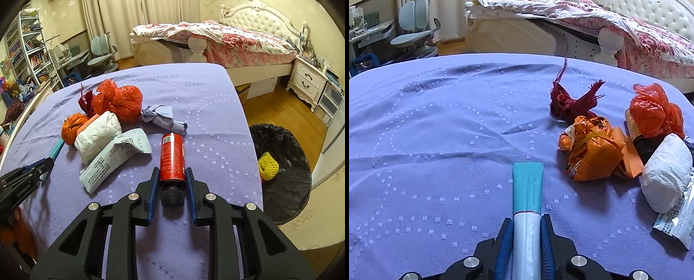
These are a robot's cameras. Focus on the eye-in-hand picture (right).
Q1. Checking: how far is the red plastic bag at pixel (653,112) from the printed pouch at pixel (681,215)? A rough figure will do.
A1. 9 cm.

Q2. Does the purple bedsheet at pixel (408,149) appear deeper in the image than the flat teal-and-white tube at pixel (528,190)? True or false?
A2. True.

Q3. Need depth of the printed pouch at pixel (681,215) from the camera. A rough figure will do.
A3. 11 cm.

